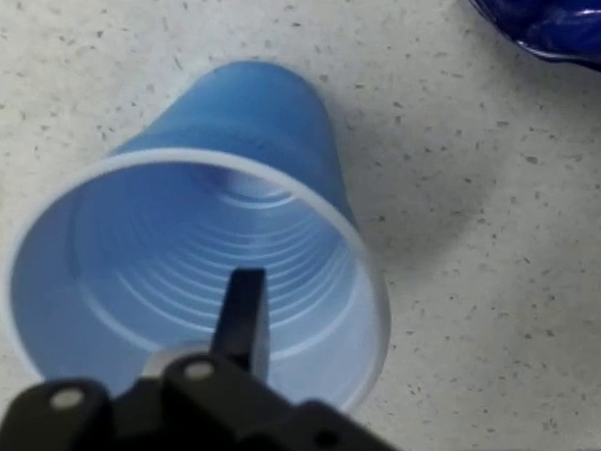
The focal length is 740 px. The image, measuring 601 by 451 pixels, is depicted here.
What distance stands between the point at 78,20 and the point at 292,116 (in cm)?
9.9

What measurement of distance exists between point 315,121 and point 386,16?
2.02 inches

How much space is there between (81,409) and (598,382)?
0.288 metres

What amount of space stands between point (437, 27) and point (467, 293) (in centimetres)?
11.5

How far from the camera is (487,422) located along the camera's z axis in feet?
1.150

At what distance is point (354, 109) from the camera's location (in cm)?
27.5

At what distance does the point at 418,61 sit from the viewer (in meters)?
0.265

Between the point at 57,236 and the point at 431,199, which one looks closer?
the point at 57,236

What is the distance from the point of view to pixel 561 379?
0.336m

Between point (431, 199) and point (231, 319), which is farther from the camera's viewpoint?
point (431, 199)

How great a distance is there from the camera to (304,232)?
262 mm

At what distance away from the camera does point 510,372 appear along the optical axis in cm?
33.5

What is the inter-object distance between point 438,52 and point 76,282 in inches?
5.77

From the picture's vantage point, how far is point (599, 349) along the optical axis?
326 mm

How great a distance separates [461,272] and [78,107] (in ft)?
0.543

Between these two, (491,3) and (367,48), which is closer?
(491,3)

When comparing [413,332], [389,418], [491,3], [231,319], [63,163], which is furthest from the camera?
[389,418]

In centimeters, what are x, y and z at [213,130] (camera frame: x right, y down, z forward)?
(-2.0, -2.2, 17.2)

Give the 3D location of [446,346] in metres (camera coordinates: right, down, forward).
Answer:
(0.065, 0.054, 0.329)

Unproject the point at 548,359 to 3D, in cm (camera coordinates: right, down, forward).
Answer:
(11.1, 6.0, 33.0)

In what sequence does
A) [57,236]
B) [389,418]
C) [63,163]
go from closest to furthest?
[57,236] < [63,163] < [389,418]

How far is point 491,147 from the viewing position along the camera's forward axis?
280 mm

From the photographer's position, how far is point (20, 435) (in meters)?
0.100
